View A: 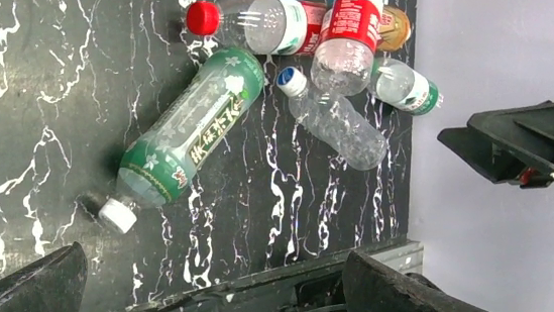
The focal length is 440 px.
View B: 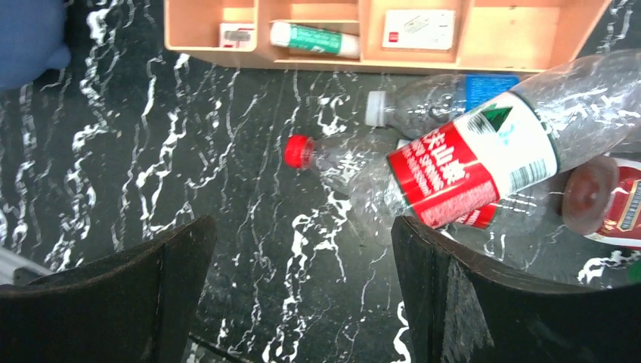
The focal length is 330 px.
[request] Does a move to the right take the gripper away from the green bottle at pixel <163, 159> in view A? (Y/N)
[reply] Y
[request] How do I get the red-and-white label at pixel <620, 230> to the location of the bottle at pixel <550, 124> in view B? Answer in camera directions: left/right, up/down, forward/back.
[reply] 3.2 inches left; 2.8 inches up; 1.7 inches back
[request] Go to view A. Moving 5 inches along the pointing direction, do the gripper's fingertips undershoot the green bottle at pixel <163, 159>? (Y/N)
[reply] Y
